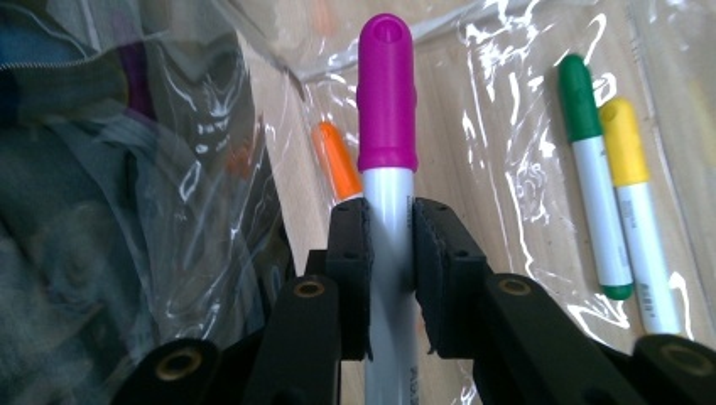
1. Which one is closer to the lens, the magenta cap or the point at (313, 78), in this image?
The magenta cap.
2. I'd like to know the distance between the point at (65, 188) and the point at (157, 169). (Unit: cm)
5.7 cm.
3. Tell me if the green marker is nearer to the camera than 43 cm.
Yes.
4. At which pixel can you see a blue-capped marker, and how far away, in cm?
Not in view.
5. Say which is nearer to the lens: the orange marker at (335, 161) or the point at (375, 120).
The point at (375, 120).
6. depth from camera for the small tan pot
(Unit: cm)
Not in the image.
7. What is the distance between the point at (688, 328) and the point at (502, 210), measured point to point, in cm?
11.9 cm.
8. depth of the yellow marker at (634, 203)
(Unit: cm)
19.1 cm.
